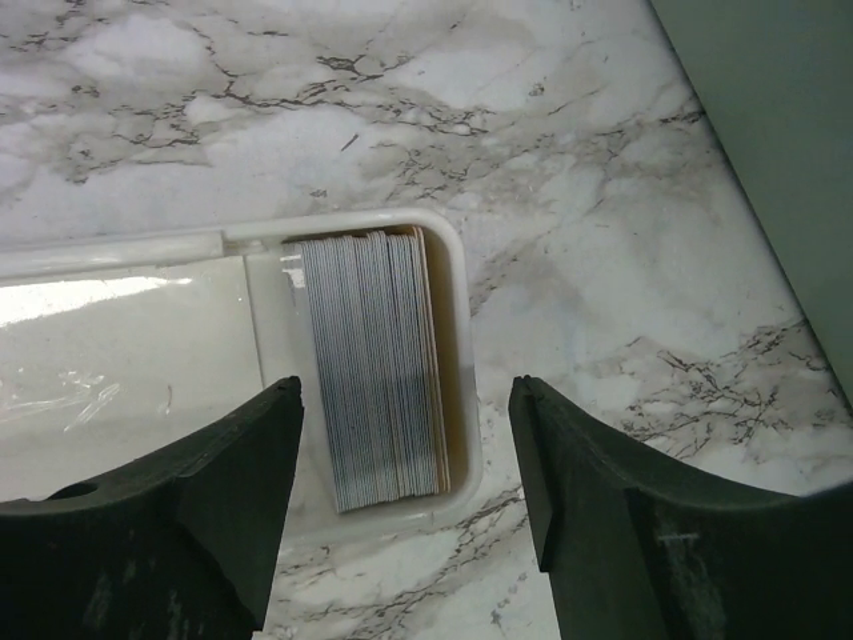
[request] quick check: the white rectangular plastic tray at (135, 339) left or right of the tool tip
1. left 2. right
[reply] 1.
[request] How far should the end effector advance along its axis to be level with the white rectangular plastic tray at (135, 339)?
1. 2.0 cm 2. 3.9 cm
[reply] 2.
